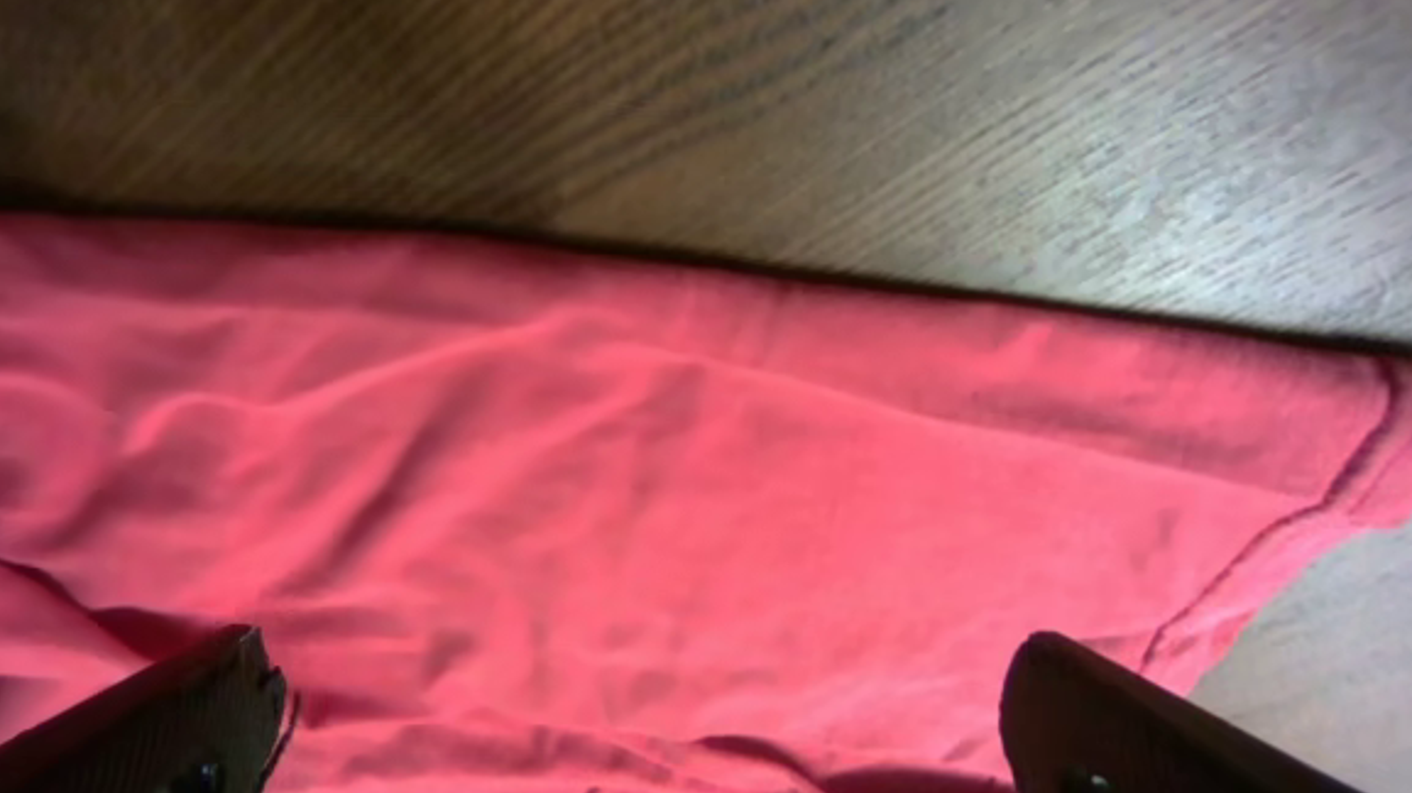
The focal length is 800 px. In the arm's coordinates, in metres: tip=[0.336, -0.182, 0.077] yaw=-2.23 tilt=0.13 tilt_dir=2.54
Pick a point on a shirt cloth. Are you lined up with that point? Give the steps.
Shirt cloth: at (595, 505)
Going straight down, the gripper lands at: (638, 332)
Offset right in the image ≈ -0.010 m
Offset up in the image ≈ -0.048 m
Image right, in the arm's axes = (cos(yaw), sin(yaw)) = (cos(-2.23), sin(-2.23)) = (-0.612, -0.790)
Image up, in the arm's axes = (-sin(yaw), cos(yaw)) = (0.790, -0.612)
Move = offset right × image right + offset up × image up = -0.010 × (-0.612, -0.790) + (-0.048) × (0.790, -0.612) = (-0.032, 0.037) m
Goal = tip + move = (0.336, -0.182) + (-0.032, 0.037) = (0.304, -0.145) m
Length of the move = √((-0.032)² + 0.037²) = 0.049 m
Lined up (within 0.02 m)? 0.049 ≥ 0.02, so no
